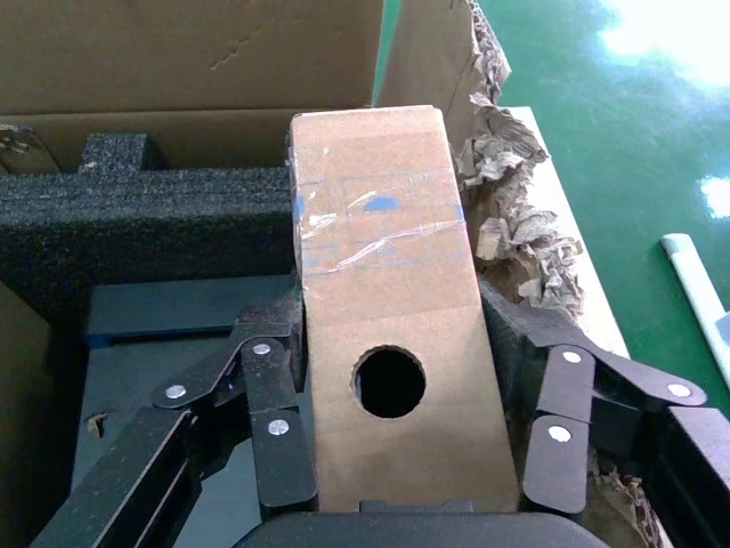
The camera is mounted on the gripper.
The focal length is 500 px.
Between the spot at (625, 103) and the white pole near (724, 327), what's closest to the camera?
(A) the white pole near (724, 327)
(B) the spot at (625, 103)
A
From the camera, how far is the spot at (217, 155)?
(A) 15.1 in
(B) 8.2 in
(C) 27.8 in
A
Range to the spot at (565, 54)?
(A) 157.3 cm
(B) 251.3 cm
A
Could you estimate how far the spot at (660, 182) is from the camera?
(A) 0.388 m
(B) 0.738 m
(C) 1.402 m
C
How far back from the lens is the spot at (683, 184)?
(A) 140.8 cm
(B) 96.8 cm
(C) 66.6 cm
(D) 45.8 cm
A
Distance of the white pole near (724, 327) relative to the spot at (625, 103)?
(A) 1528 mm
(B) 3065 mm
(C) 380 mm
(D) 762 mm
D
